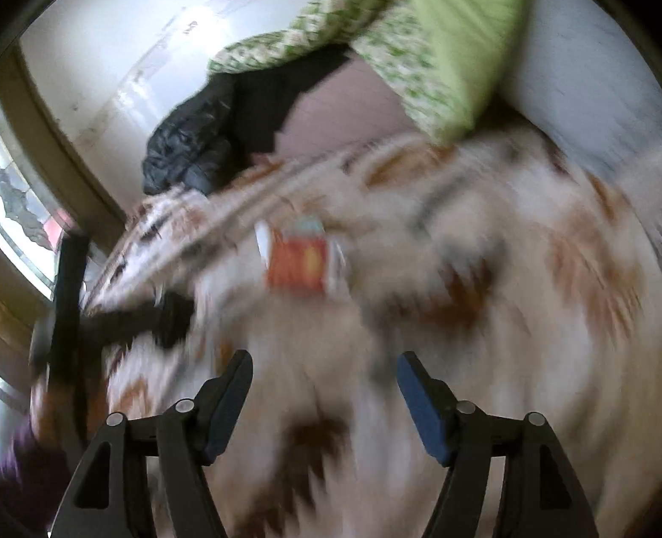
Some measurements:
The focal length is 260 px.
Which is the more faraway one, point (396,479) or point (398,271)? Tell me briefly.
The more distant is point (398,271).
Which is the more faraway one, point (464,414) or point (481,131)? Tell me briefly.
The more distant is point (481,131).
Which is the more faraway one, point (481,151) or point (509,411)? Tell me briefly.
The more distant is point (481,151).
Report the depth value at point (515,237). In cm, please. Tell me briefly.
Roughly 20.8 centimeters from the viewpoint.
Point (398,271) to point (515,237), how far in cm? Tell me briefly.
They're about 12.6 centimeters apart.
